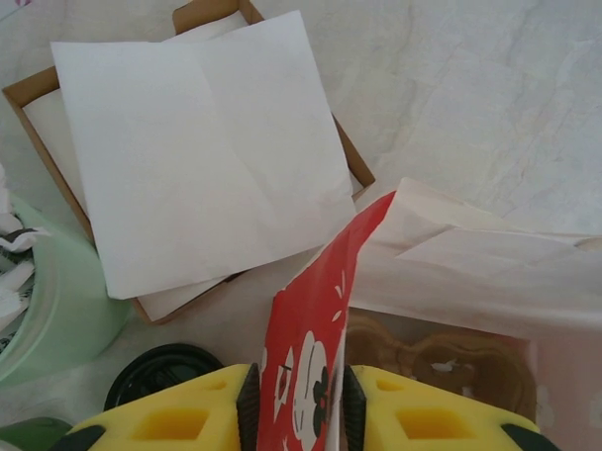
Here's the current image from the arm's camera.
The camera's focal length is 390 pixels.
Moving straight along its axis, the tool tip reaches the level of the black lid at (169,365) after 15.1 cm.
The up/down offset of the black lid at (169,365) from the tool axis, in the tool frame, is 14.0 cm down.
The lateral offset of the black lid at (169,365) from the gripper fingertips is 9.7 cm to the left.
